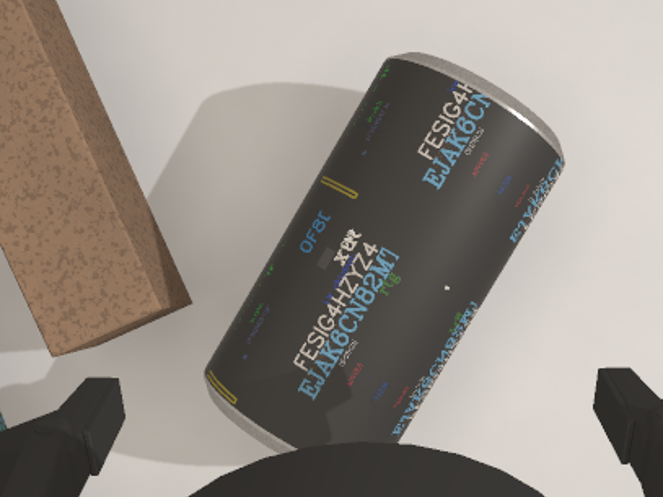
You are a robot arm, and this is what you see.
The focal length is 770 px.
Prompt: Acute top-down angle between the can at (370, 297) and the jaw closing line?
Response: Approx. 58 degrees.

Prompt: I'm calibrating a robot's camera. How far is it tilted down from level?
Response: Approx. 85 degrees.

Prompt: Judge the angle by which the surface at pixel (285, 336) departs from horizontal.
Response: Approx. 25 degrees.

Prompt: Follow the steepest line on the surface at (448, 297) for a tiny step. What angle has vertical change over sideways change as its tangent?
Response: Approx. 40 degrees.

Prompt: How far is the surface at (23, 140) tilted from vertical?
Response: Approx. 90 degrees.

